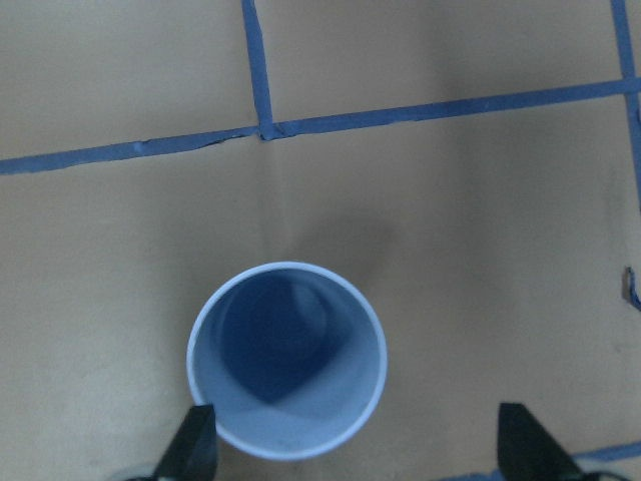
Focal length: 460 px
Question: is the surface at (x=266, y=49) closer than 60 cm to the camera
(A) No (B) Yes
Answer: (B) Yes

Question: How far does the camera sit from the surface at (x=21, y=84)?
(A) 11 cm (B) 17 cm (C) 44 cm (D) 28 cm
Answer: (D) 28 cm

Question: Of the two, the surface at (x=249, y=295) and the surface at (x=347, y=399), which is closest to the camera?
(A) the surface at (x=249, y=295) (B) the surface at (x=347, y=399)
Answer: (B) the surface at (x=347, y=399)

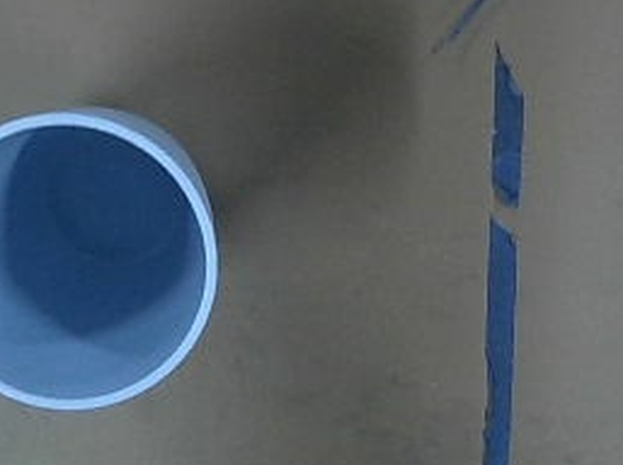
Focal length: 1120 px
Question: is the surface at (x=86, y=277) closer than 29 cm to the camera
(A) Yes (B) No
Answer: (B) No

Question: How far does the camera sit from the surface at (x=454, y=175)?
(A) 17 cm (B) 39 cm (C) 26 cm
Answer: (B) 39 cm

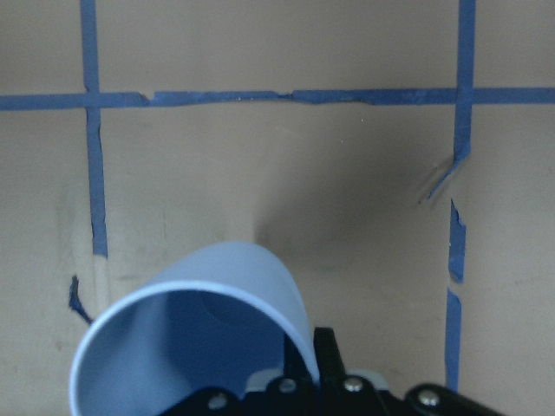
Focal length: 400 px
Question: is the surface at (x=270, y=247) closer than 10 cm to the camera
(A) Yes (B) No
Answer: (B) No

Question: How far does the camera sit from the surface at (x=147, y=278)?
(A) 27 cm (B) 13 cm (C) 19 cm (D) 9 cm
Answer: (A) 27 cm

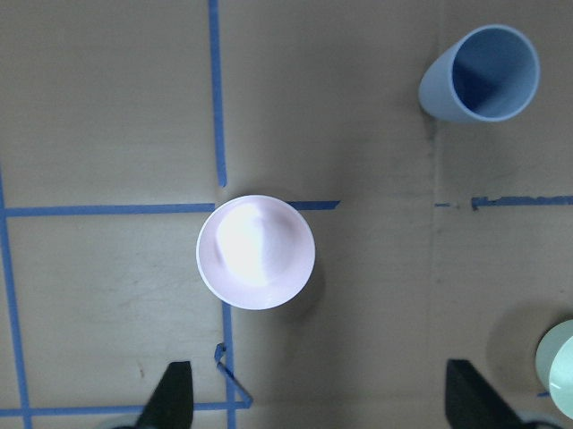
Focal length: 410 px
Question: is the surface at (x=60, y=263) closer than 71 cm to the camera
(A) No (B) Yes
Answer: (B) Yes

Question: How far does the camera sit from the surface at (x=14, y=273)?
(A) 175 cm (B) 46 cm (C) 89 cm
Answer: (B) 46 cm

